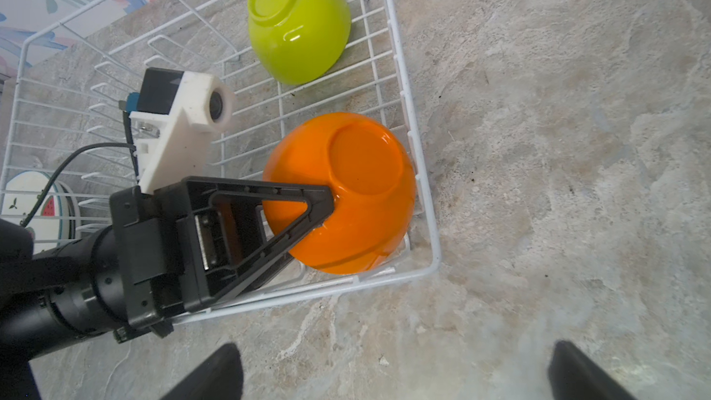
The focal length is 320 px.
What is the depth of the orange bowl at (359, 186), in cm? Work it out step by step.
Physical size ≈ 10.7 cm
Opposite edges: (317, 117), (373, 268)
Size in the image = √((373 - 317)² + (268 - 117)²) = 161 px
Distance = focal length · physical size / size in the image = 320 · 10.7 / 161 = 21.3 cm
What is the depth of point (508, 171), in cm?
28.0
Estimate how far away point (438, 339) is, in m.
0.270
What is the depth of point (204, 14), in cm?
47.2
